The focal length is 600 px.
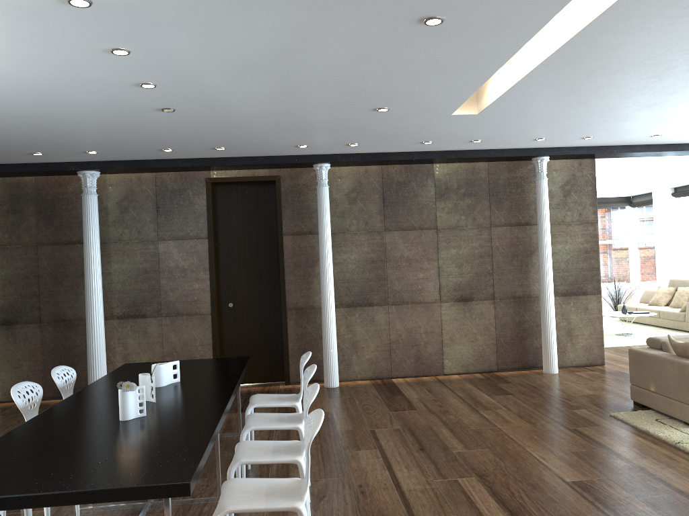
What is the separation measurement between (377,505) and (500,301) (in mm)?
4801

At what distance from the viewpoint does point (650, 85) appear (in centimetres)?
507

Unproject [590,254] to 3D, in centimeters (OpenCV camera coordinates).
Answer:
(343, -4, 832)

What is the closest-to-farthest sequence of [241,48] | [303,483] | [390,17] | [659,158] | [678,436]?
1. [303,483]
2. [390,17]
3. [241,48]
4. [678,436]
5. [659,158]

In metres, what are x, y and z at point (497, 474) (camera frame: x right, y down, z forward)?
(1.12, 1.59, 4.38)

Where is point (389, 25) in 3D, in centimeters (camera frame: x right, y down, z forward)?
(26, -137, 352)

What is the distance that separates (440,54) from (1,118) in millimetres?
3813

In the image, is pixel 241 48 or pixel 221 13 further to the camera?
pixel 241 48

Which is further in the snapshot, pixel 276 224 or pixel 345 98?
pixel 276 224

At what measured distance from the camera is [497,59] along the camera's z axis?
166 inches

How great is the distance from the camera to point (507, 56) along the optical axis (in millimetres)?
4151

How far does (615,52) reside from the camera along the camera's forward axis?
4.18 metres

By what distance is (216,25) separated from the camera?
3.40 meters

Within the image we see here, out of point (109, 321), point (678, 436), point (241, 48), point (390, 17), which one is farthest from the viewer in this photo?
point (109, 321)

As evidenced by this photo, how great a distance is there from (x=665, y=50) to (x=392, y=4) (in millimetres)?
2212

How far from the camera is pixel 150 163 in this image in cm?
741

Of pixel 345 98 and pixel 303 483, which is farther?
pixel 345 98

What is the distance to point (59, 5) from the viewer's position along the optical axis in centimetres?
306

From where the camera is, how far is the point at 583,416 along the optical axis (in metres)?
5.83

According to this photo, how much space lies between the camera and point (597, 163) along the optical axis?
9497 millimetres

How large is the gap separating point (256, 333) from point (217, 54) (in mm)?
4918

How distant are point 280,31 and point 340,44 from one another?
1.42 ft

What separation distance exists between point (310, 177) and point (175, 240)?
77.6 inches
